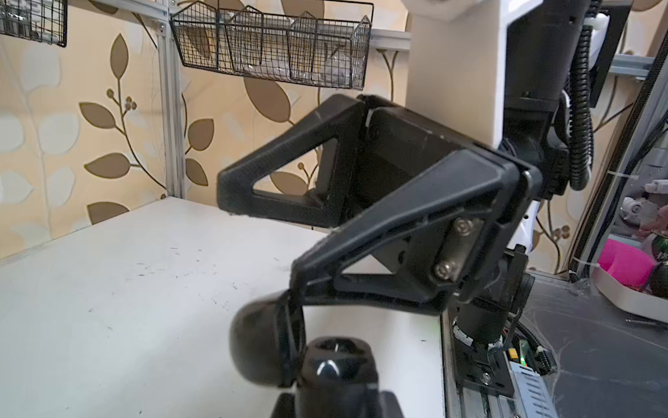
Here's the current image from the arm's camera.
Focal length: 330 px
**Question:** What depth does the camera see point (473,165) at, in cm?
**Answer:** 11.7 cm

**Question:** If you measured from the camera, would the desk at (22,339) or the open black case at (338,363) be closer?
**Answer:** The open black case

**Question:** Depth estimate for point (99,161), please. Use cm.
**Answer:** 70.8 cm

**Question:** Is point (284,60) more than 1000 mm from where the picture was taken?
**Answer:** No

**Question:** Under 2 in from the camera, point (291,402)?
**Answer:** No

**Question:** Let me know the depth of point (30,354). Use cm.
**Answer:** 36.9 cm

